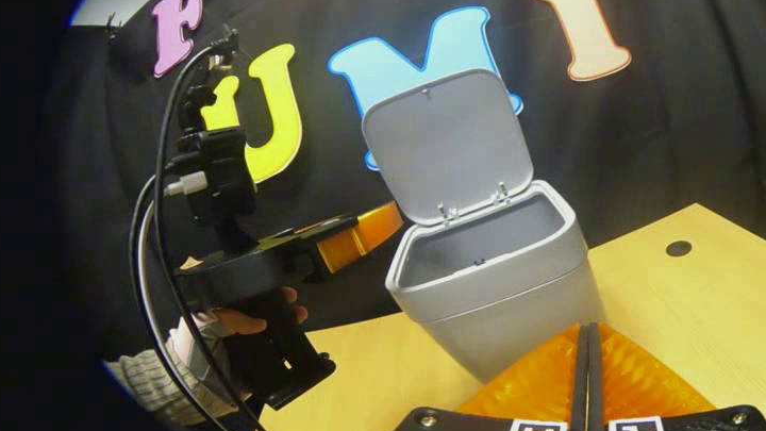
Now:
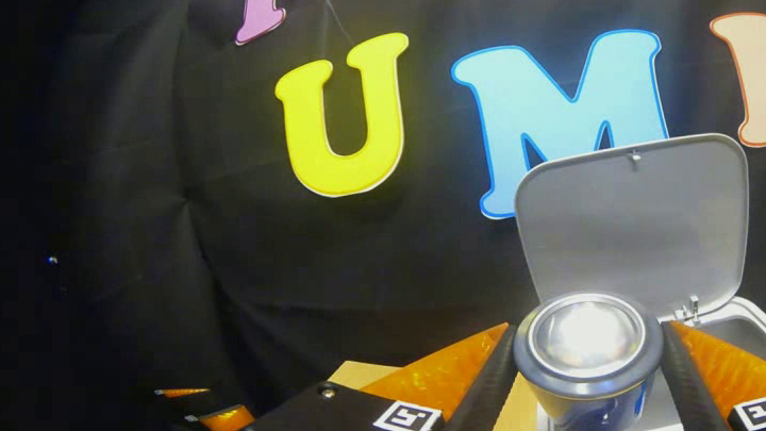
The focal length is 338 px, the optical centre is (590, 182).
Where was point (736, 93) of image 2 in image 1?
[562, 41]
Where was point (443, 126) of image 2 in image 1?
[328, 109]
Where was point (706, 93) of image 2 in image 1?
[537, 45]
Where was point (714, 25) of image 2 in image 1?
out of view
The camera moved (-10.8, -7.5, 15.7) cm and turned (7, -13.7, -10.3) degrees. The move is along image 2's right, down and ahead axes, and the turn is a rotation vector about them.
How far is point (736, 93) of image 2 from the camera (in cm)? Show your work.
Same point in image 1: (562, 41)
Lens distortion: too large to triangulate
Depth by eye ≈ 52.9 cm
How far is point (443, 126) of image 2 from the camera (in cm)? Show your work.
Same point in image 1: (328, 109)
Lens distortion: too large to triangulate
Depth by eye ≈ 48.6 cm
